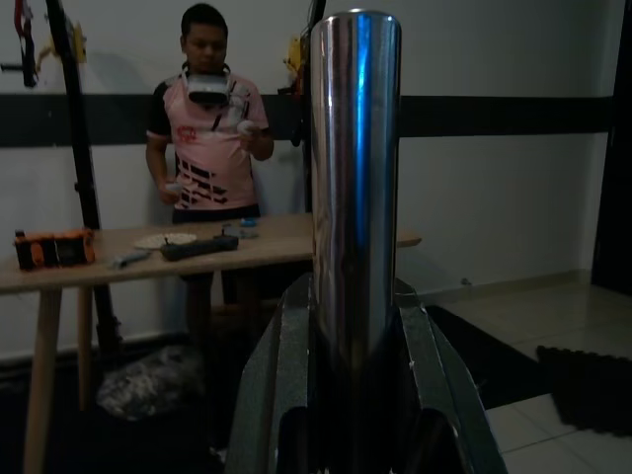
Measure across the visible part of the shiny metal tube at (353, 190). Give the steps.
Real span ≈ 1.6 cm
Opposite edges: (313, 190), (396, 190)
Span in pixels = 396 - 313 = 83 px
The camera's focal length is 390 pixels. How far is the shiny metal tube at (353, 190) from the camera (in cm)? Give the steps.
Distance from the camera = focal length · real span / span in pixels = 390 · 1.6 / 83 = 7.5 cm
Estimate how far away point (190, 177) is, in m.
1.413
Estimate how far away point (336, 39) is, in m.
0.071
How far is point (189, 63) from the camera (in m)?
1.347
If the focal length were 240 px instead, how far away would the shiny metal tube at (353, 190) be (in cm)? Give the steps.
Distance from the camera = focal length · real span / span in pixels = 240 · 1.6 / 83 = 4.6 cm
